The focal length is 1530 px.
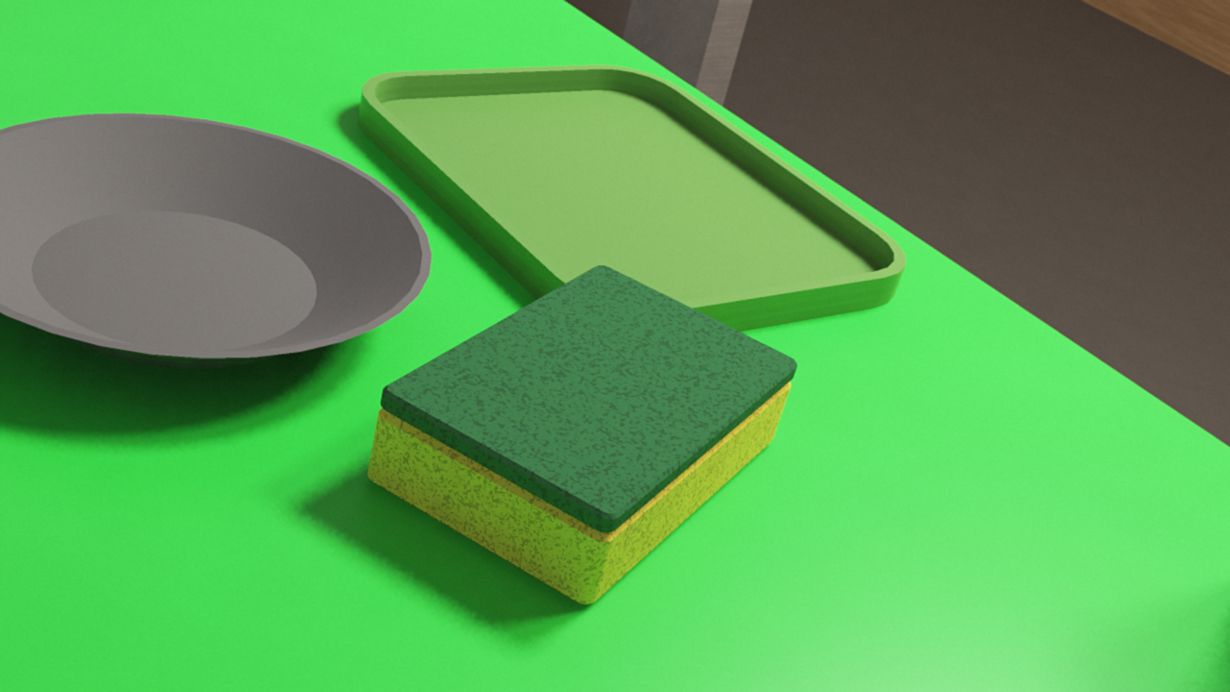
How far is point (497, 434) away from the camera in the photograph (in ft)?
1.255

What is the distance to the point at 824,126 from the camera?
2.487m

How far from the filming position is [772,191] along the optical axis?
623 millimetres

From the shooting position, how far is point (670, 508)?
1.314 feet

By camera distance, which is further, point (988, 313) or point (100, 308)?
point (988, 313)

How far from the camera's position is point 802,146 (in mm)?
2388

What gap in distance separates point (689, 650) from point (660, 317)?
0.114 metres

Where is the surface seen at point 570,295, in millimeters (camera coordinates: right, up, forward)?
(-13, 15, 453)

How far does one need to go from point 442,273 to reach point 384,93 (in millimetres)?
130

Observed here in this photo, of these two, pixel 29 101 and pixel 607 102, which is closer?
pixel 29 101

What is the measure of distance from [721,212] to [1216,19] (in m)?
3.096

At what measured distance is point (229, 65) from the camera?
2.015 ft

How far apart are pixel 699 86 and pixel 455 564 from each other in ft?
5.518

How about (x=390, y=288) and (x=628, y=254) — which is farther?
(x=628, y=254)

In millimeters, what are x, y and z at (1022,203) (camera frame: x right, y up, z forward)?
(639, 223, 2395)

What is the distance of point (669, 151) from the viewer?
634 mm

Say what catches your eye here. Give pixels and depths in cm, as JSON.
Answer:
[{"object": "tray", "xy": [627, 190], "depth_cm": 59.1}, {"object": "sponge", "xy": [580, 428], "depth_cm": 39.4}]

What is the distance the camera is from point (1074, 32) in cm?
334.4
